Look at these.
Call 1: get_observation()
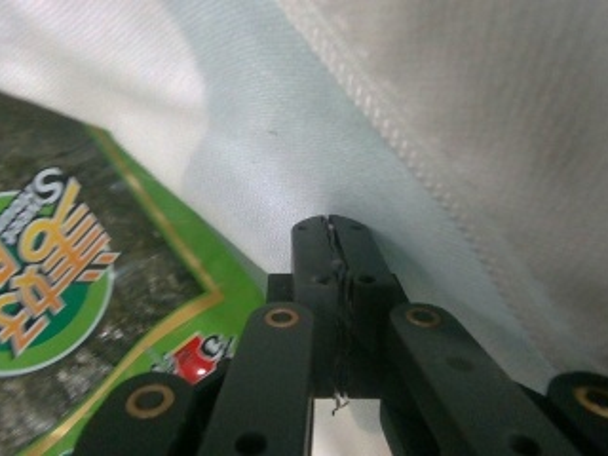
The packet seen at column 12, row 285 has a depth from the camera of 0.111 m.
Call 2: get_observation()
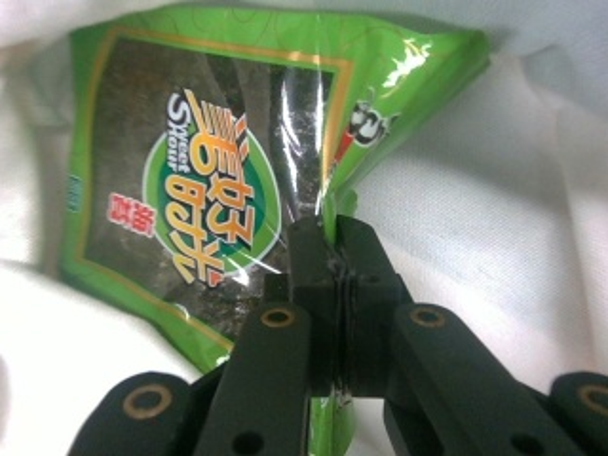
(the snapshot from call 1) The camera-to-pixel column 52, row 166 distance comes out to 0.119 m.
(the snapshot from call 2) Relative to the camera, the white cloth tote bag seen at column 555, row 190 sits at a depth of 0.122 m.
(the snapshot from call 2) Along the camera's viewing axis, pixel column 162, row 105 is 0.107 m out.
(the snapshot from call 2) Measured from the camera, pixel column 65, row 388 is 0.116 m away.
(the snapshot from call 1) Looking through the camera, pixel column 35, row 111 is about 0.120 m away.
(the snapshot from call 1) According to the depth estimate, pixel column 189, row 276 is 0.122 m from the camera.
